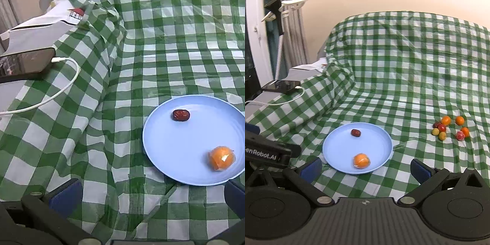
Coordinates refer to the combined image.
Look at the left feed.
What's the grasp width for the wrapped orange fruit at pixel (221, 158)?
Probably around 4.1 centimeters.
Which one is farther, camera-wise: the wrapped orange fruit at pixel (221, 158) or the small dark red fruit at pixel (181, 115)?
The small dark red fruit is deeper.
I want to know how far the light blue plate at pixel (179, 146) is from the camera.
That's 37.5 centimeters.
